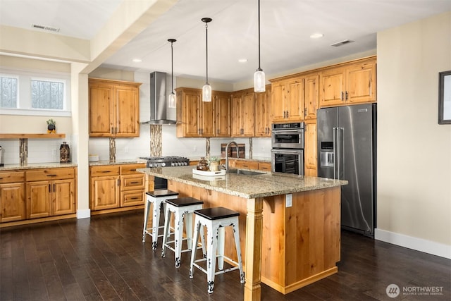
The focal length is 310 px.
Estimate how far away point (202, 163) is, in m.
3.562
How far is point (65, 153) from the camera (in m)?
5.535
